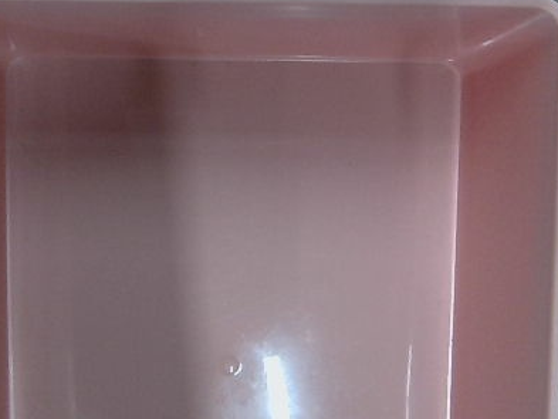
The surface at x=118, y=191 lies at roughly 32.3 cm from the camera.
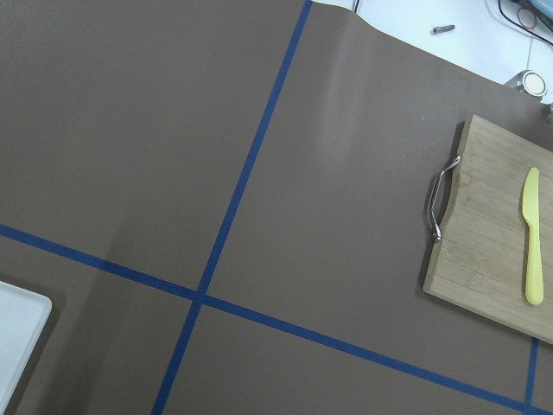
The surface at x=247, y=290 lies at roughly 42.6 cm from the camera.
